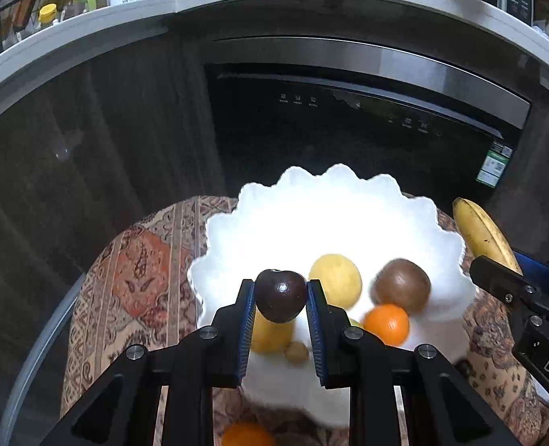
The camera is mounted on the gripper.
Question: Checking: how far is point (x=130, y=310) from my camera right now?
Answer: Maybe 252 millimeters.

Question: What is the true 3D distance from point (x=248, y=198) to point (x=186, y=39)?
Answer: That's roughly 377 millimeters.

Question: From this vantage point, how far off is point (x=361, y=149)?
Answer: The depth is 404 millimeters.

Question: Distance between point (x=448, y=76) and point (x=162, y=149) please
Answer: About 528 millimeters apart.

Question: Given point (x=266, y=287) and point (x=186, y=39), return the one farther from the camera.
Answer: That would be point (x=186, y=39).

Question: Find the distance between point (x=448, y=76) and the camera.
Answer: I'd say 240 millimeters.

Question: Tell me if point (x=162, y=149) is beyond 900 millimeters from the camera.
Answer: no

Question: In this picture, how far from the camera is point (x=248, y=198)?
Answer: It's roughly 286 millimeters from the lens.

